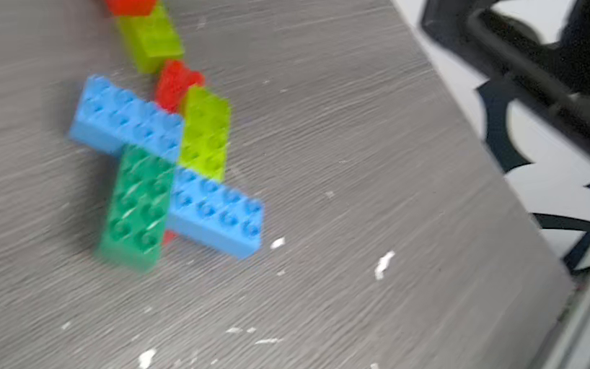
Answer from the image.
<question>Guess how far the surface at [121, 69] is from the lens.
[A] 13.6 in
[B] 6.8 in
[C] 27.2 in
[D] 3.4 in</question>
<answer>[A]</answer>
<question>distance from the surface at [121, 69] to the surface at [316, 341]?
[A] 9.2 in
[B] 4.6 in</question>
<answer>[A]</answer>
<question>what depth is the surface at [118, 122] at
[A] 19.2 in
[B] 6.1 in
[C] 10.8 in</question>
<answer>[C]</answer>
<question>Can you tell me whether the surface at [247, 118] or the surface at [316, 341] is closer to the camera?
[A] the surface at [247, 118]
[B] the surface at [316, 341]</question>
<answer>[B]</answer>
<question>How far away from the viewer does the surface at [309, 261] sit?
[A] 15.0 in
[B] 40.1 in
[C] 24.6 in</question>
<answer>[A]</answer>
